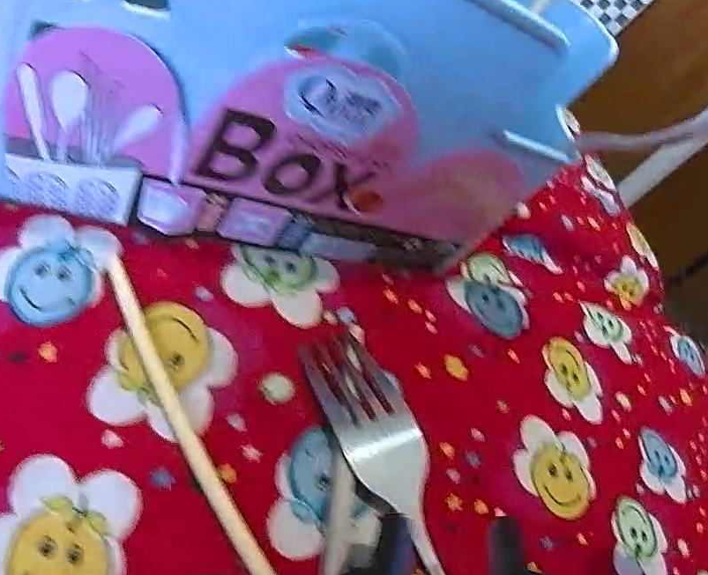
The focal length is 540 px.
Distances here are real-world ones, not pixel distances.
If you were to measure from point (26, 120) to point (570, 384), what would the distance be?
21.7cm

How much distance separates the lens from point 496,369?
192 mm

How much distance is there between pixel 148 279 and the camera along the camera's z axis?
151 millimetres

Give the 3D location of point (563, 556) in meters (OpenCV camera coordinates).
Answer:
(0.068, 0.088, 0.153)

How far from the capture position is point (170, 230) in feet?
0.538

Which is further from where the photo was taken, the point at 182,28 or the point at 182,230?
the point at 182,230

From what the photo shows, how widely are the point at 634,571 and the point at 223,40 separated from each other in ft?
0.698

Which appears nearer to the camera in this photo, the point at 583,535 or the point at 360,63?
the point at 360,63

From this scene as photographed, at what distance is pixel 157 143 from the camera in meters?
0.137

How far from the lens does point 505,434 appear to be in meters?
0.175

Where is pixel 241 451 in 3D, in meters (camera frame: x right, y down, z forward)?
(-0.030, 0.041, 0.133)

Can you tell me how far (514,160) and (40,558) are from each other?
0.561ft

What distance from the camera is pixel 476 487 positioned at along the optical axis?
0.157 m

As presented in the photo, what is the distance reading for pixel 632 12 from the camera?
1.168 m

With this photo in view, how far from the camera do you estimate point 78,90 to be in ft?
0.392

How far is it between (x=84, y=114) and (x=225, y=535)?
0.111 meters

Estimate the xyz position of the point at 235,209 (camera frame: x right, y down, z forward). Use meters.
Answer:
(-0.036, -0.025, 0.164)

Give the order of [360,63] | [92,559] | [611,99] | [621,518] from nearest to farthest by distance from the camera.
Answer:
[92,559] → [360,63] → [621,518] → [611,99]

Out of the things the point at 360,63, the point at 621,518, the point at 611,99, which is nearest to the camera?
the point at 360,63

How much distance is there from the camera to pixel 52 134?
12.9 cm

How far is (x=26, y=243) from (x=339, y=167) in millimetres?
94

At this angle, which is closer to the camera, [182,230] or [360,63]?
[360,63]

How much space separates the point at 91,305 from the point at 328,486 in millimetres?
82
